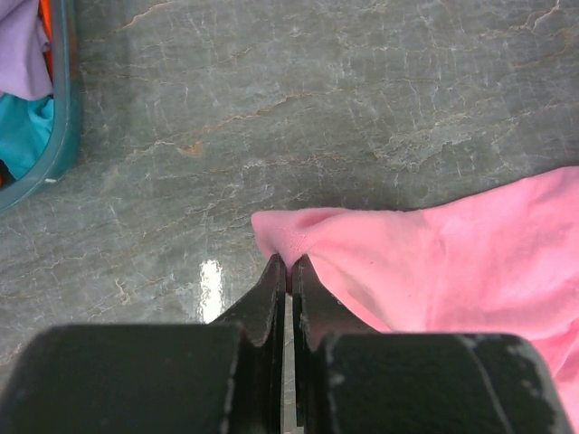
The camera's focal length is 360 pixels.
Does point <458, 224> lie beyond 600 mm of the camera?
No
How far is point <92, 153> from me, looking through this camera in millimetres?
316
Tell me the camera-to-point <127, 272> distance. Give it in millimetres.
312
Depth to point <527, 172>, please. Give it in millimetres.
341
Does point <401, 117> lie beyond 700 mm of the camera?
No
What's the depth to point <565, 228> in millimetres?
326
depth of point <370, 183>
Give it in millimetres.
331
